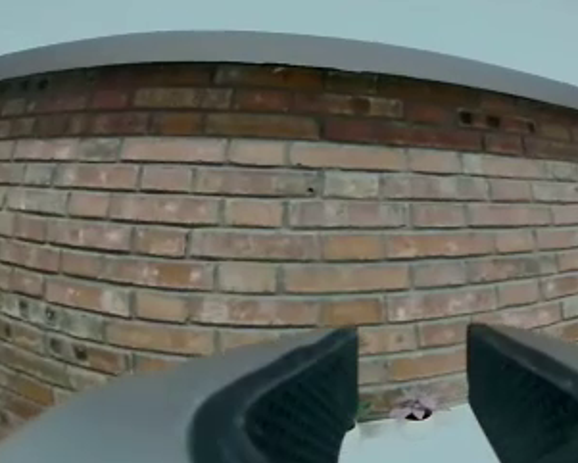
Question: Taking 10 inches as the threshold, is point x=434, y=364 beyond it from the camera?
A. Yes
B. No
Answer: A. Yes

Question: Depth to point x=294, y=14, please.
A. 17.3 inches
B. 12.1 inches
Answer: A. 17.3 inches

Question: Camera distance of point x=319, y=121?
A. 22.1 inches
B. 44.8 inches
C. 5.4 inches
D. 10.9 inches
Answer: A. 22.1 inches

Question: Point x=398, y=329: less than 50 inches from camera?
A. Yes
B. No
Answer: A. Yes

